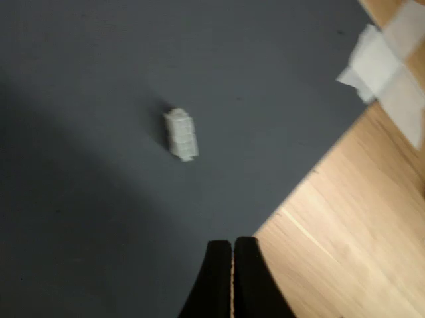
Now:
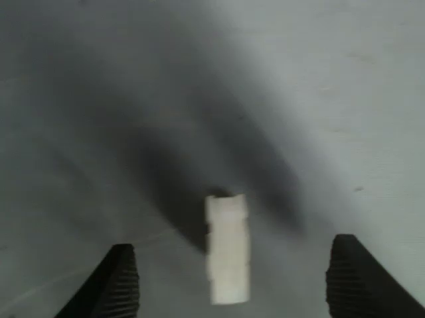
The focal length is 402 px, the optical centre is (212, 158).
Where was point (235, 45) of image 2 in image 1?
[174, 34]
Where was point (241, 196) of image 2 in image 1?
[191, 116]
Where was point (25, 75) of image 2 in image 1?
[63, 60]
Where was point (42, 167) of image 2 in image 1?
[75, 115]
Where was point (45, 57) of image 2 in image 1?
[74, 50]
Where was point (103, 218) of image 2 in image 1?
[113, 143]
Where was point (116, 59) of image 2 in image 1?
[113, 47]
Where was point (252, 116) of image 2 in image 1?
[189, 72]
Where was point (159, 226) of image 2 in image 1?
[146, 144]
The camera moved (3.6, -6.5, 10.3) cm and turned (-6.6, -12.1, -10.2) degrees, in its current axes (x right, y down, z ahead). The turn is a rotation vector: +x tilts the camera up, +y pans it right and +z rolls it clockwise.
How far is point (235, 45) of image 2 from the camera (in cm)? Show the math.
Match in image 1: (174, 34)
Lens distortion: small
Corrected for the turn = (174, 34) rotated by (6.6, 12.1, 10.2) degrees = (287, -17)
Disparity in y = -17 − 45 = -62 px
Pixels from centre = -17 − 158 = -175 px
Depth = (focal length × move down − pixels from centre × move ahead) / disparity = (402 × (-6.5) − (-175) × 10.3) / (-62) = (-2613 − (-1802.5)) / (-62) = -810.5 / (-62) = 13.1 cm
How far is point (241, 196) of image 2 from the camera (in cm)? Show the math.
Match in image 1: (191, 116)
Lens distortion: small
Corrected for the turn = (191, 116) rotated by (6.6, 12.1, 10.2) degrees = (289, 72)
Disparity in y = 72 − 196 = -124 px
Pixels from centre = 72 − 158 = -86 px
Depth = (focal length × move down − pixels from centre × move ahead) / disparity = (402 × (-6.5) − (-86) × 10.3) / (-124) = (-2613 − (-885.8)) / (-124) = -1727.2 / (-124) = 13.9 cm
